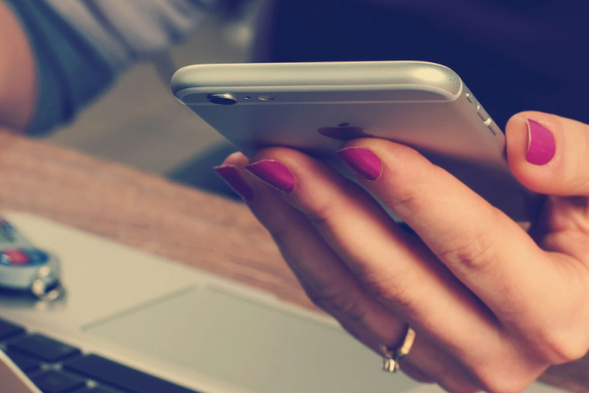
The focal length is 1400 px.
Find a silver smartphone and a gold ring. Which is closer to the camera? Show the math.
Silver smartphone: at (357, 113), depth ≈ 30.3 cm
Gold ring: at (398, 352), depth ≈ 37.1 cm
Depths: 30.3 < 37.1
Closer: silver smartphone
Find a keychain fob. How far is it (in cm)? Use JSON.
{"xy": [6, 256], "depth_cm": 42.2}
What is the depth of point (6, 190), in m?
0.516
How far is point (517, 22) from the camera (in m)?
0.546
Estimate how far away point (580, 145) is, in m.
0.324
